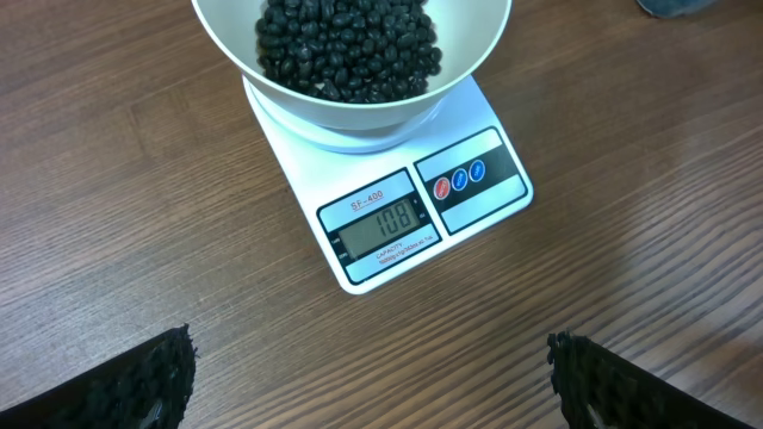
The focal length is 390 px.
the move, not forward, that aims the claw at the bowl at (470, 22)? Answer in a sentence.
Jog 5.3 cm right and 7.5 cm up.
